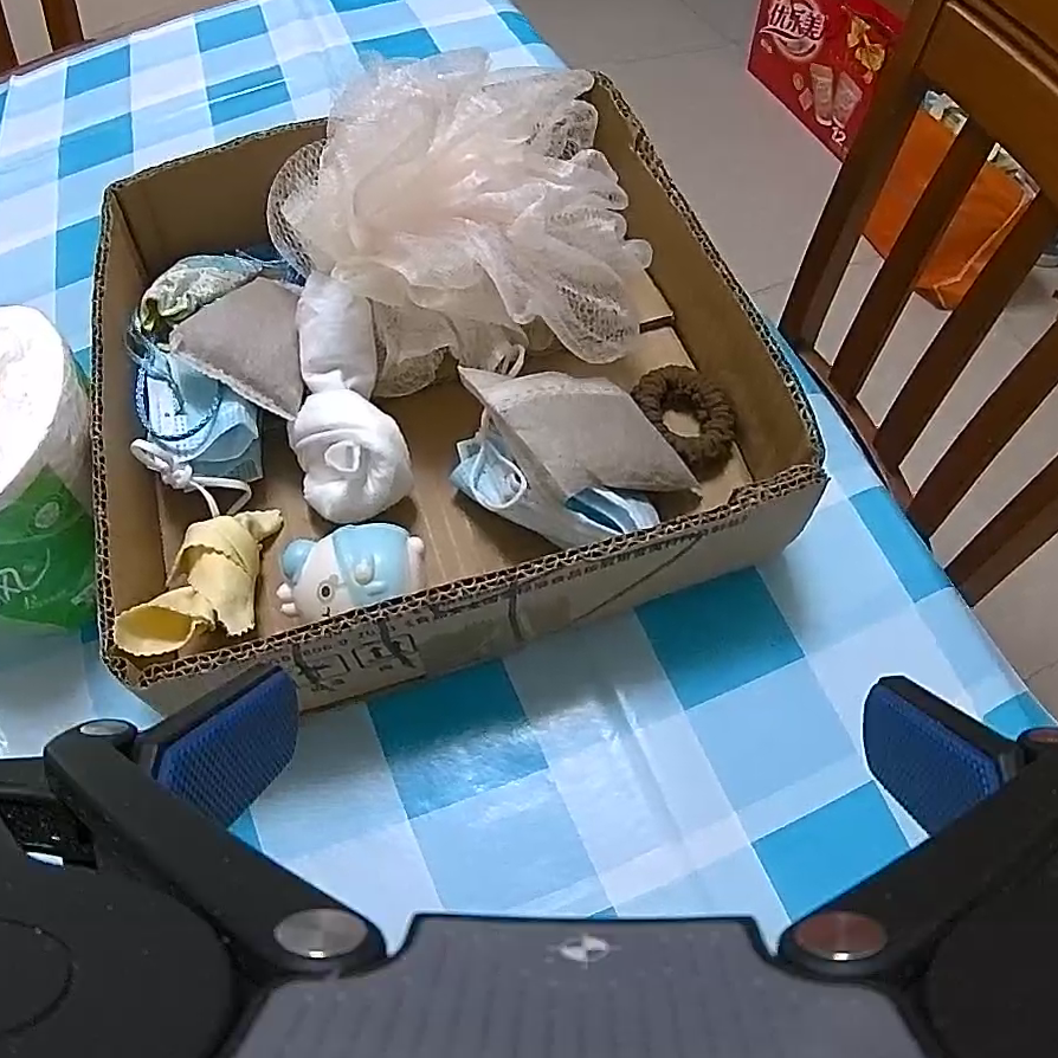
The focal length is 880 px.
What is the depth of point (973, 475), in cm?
68.3
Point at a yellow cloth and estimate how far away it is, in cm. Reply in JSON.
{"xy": [201, 581], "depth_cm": 29.5}
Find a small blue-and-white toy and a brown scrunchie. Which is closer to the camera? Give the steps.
Small blue-and-white toy: at (355, 569), depth ~ 28.6 cm
Brown scrunchie: at (686, 410), depth ~ 37.8 cm
Depths: 28.6 < 37.8
Closer: small blue-and-white toy
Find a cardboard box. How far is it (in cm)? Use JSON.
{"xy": [497, 611], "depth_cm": 28.8}
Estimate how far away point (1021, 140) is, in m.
0.554
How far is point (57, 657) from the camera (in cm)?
31.8
